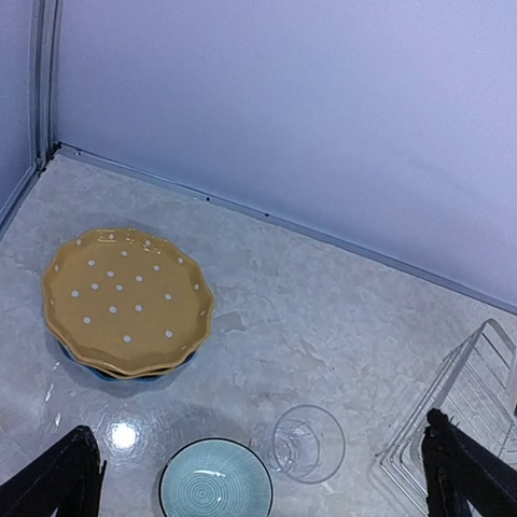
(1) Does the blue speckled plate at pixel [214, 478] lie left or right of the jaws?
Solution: Left, that's it.
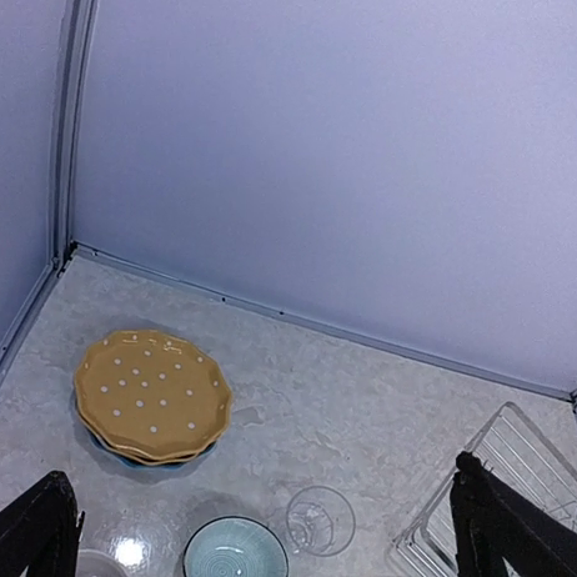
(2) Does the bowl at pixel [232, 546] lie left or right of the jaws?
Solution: Left, that's it.
